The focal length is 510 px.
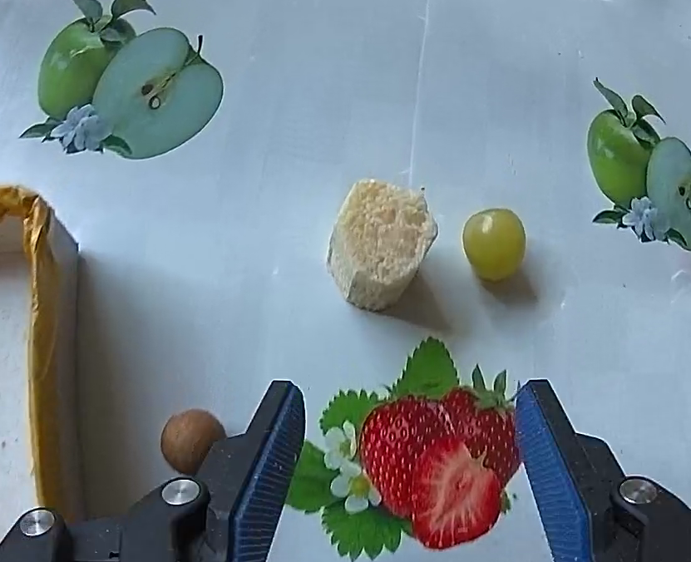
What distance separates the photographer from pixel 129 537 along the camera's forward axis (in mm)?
69

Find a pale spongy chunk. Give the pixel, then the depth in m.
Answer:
(381,255), 0.157 m

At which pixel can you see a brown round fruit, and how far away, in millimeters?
(191, 439), 141 millimeters

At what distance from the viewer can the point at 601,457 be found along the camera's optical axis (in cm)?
8.3

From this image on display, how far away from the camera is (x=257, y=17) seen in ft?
0.655

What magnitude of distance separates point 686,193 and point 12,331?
304 millimetres

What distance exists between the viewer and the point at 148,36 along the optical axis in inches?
7.64

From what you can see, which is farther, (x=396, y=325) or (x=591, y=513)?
(x=396, y=325)

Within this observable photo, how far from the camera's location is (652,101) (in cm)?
22.2

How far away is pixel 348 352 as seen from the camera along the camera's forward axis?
0.176m

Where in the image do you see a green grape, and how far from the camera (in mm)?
(495, 243), 177 mm

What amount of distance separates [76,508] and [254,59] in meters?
0.180

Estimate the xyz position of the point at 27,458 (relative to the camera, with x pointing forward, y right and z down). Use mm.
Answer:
(145, -112, 61)

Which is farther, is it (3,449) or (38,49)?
(38,49)

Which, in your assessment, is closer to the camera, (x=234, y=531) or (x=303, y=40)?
(x=234, y=531)

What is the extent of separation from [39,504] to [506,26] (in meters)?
0.261

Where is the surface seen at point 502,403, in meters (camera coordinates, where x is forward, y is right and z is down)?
(0.176, 0.056, 0.045)

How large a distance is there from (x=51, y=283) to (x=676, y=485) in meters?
0.243

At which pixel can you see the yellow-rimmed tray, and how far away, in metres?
(44, 297), 0.134 metres

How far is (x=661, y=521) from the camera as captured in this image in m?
0.063

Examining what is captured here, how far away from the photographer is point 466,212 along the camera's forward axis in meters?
0.196
